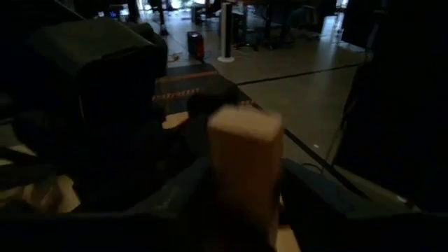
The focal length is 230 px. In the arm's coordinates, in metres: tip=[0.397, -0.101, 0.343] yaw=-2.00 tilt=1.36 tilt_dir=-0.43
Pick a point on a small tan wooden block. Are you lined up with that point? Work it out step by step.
Small tan wooden block: pixel (245, 129)
Spot straight below the gripper: (247, 166)
Offset right in the picture ≈ -0.003 m
Offset up in the picture ≈ -0.012 m (measured parallel to the ground, though from here the point appears above the landing spot)
Picture right, in the arm's axes = (cos(yaw), sin(yaw)) = (cos(-2.00), sin(-2.00)) = (-0.416, -0.909)
Picture up, in the arm's axes = (-sin(yaw), cos(yaw)) = (0.909, -0.416)
Move = offset right × picture right + offset up × picture up = -0.003 × (-0.416, -0.909) + (-0.012) × (0.909, -0.416) = (-0.010, 0.008) m
Goal = tip + move = (0.397, -0.101) + (-0.010, 0.008) = (0.387, -0.093) m
Length of the move = √((-0.010)² + 0.008²) = 0.013 m
Lined up (within 0.02 m)? 0.013 < 0.02, so yes
